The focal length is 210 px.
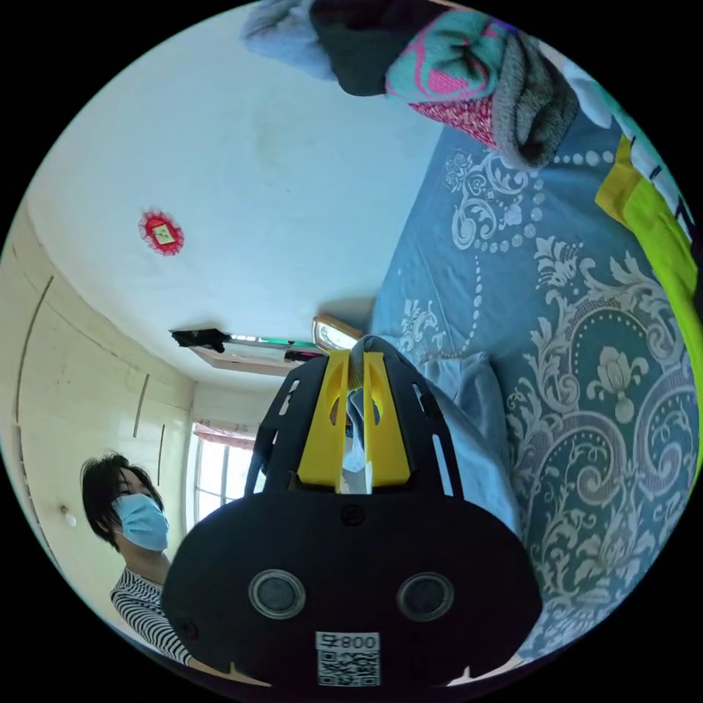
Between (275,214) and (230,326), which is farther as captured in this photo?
(230,326)

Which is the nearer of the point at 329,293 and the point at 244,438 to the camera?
the point at 329,293

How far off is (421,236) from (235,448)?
187.82 inches

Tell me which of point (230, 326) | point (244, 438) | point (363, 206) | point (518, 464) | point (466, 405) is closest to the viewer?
point (518, 464)

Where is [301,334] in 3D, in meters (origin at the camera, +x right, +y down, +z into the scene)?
(-0.472, -0.213, 1.795)

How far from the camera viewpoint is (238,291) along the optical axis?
125.2cm

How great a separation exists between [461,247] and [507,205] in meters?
0.157

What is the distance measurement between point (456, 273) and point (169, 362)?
4.443m

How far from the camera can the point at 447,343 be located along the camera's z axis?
447 mm

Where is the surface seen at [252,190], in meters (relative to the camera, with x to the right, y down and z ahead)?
(-0.425, -0.700, 0.624)

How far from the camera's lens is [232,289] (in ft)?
4.031

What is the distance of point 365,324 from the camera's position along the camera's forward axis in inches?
59.74

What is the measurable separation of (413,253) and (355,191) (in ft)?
1.121

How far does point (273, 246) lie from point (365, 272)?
51.2 centimetres

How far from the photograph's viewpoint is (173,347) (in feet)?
7.492

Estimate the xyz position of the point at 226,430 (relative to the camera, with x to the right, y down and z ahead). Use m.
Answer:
(-2.616, 1.494, 3.592)

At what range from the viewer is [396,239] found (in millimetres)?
843

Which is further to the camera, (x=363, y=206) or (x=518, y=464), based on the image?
(x=363, y=206)

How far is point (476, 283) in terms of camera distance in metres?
0.345

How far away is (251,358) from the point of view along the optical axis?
2.546m

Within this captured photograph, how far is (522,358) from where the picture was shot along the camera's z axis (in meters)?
0.229

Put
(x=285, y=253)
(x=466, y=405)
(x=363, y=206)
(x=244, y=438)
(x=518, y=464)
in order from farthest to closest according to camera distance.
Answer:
(x=244, y=438) → (x=285, y=253) → (x=363, y=206) → (x=466, y=405) → (x=518, y=464)

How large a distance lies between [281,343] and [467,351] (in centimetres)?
186.3
